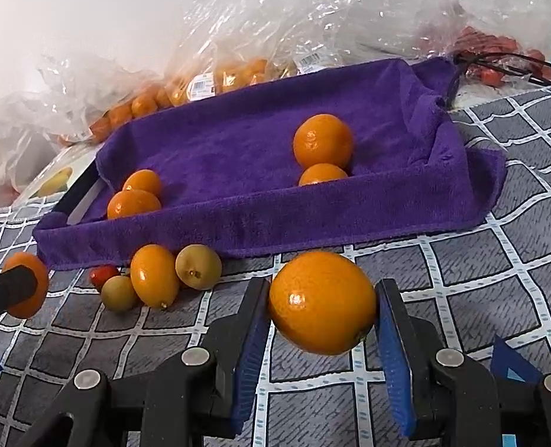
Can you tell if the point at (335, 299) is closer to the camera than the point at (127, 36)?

Yes

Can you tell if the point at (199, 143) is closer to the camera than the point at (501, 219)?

No

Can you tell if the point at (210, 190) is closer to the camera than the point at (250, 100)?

Yes

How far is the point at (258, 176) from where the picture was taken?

11.2 inches

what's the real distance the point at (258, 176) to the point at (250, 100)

5.0 inches

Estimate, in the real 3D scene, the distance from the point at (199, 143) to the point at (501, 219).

11.7 inches

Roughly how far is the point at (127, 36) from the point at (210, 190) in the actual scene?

17.0 inches

